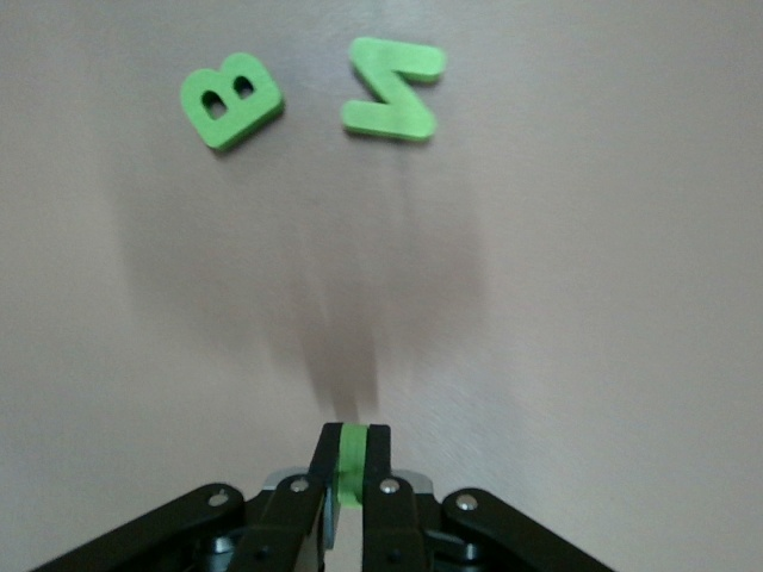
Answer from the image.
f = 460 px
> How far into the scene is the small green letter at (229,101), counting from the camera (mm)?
Maybe 156 millimetres.
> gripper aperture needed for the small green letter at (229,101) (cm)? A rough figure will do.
Around 3 centimetres across.
